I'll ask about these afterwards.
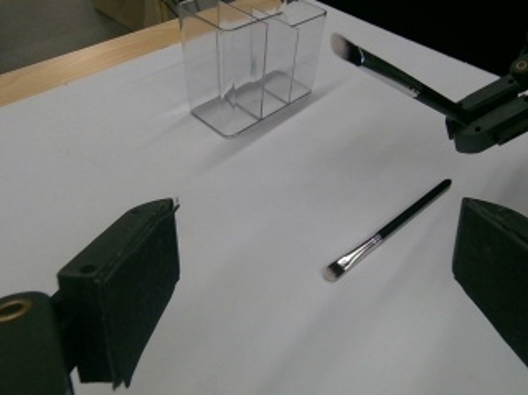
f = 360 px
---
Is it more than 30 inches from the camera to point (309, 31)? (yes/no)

No.

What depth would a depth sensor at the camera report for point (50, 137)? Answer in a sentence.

The distance between the lens and point (50, 137) is 12.5 inches.

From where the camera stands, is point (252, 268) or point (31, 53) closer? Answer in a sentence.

Between point (252, 268) and point (31, 53), the one that comes first in depth is point (252, 268).

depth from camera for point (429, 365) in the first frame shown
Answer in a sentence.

Along the camera's viewing axis, point (429, 365) in the first frame shown is 8.1 inches out.

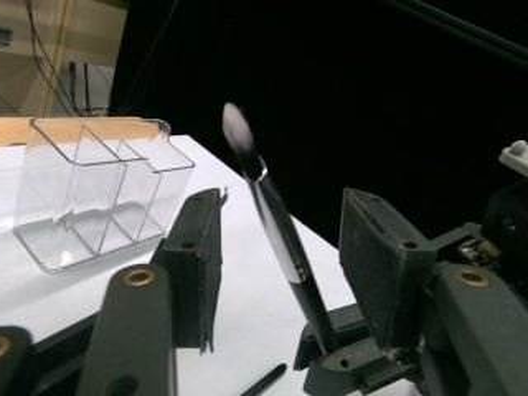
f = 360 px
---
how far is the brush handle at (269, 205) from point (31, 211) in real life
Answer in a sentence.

The distance separating point (31, 211) and the brush handle at (269, 205) is roughly 9.9 inches.

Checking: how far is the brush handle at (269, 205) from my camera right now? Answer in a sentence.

Relative to the camera, the brush handle at (269, 205) sits at a depth of 3.0 inches.

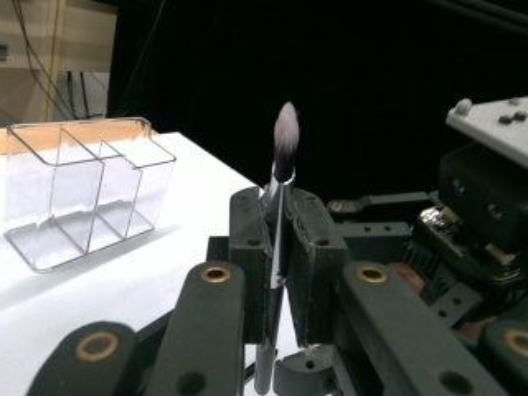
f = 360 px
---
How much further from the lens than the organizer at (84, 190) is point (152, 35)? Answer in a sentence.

Point (152, 35) is more remote from the camera than the organizer at (84, 190) by 40.4 inches.

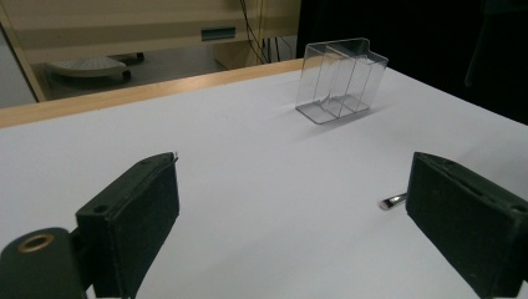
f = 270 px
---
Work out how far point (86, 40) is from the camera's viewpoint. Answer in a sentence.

Point (86, 40) has a depth from the camera of 47.4 inches.

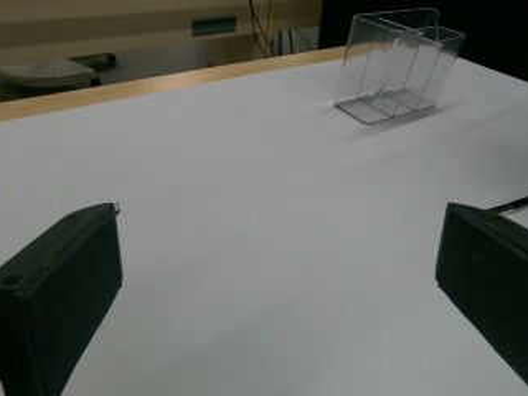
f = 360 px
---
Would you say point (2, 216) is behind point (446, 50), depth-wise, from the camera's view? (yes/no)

No.

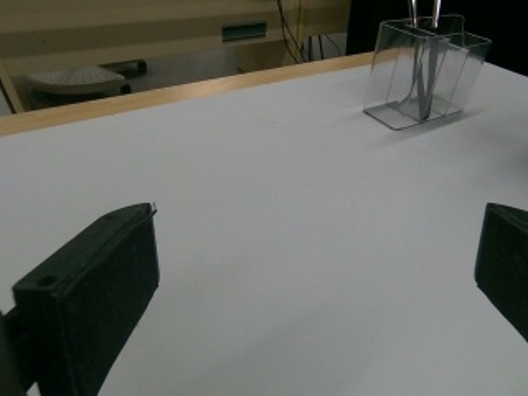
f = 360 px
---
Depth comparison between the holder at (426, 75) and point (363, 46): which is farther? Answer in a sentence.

Checking the holder at (426, 75) against point (363, 46), the farther from the camera turns out to be point (363, 46).

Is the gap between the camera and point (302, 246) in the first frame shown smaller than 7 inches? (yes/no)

No.

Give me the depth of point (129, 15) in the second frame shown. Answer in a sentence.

Point (129, 15) in the second frame shown sits 51.8 inches from the camera.

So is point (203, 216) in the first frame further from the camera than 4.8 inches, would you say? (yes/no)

Yes.

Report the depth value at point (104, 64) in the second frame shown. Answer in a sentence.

The image puts point (104, 64) in the second frame shown at a depth of 62.2 inches.

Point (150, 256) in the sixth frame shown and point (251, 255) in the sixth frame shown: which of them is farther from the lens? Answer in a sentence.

Given point (150, 256) in the sixth frame shown and point (251, 255) in the sixth frame shown, the farther one from the lens is point (251, 255) in the sixth frame shown.

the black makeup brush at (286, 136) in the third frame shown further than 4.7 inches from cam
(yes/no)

No.

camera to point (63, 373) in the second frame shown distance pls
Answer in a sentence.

The scene depth at point (63, 373) in the second frame shown is 2.4 inches.

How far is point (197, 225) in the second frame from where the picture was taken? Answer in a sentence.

Seen from the camera, point (197, 225) in the second frame lies at a depth of 3.2 inches.

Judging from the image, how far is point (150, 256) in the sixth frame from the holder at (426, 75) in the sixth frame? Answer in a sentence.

A string stretched from point (150, 256) in the sixth frame to the holder at (426, 75) in the sixth frame would measure 14.3 inches.

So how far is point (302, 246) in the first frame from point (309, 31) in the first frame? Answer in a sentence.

Measured point to point, point (302, 246) in the first frame and point (309, 31) in the first frame are 7.8 inches apart.

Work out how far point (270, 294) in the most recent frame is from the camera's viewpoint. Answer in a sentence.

Relative to the camera, point (270, 294) in the most recent frame sits at a depth of 8.7 inches.

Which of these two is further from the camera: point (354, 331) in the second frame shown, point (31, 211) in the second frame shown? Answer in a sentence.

Between point (354, 331) in the second frame shown and point (31, 211) in the second frame shown, the more distant from the lens is point (31, 211) in the second frame shown.

